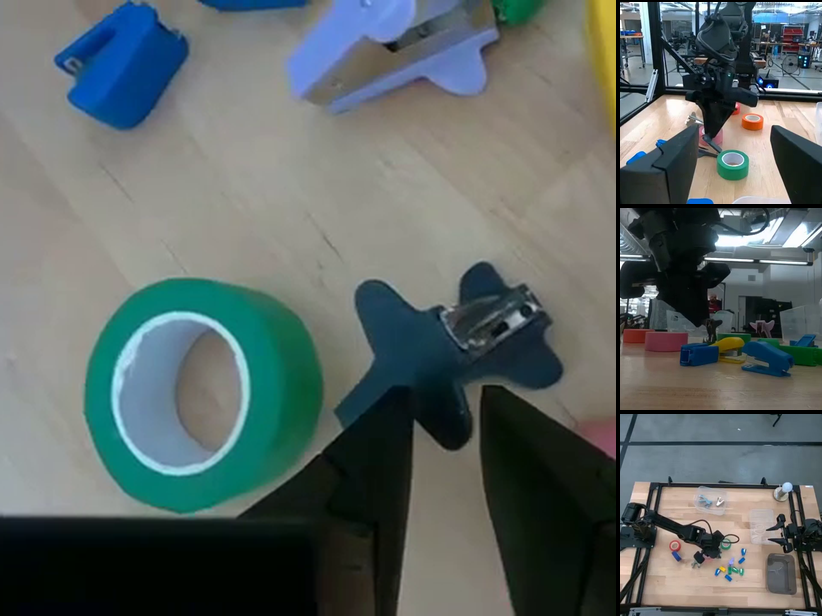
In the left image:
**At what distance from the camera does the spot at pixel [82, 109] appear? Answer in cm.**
Maybe 18.7 cm.

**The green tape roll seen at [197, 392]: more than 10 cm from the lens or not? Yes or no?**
yes

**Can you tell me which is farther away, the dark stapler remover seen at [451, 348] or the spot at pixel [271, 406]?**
That's the spot at pixel [271, 406].

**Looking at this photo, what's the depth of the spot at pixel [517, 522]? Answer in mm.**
Around 77 mm.

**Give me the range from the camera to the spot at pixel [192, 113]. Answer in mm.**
Somewhere near 188 mm.

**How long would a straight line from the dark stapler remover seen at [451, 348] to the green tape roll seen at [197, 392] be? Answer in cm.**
Straight line: 9.0 cm.

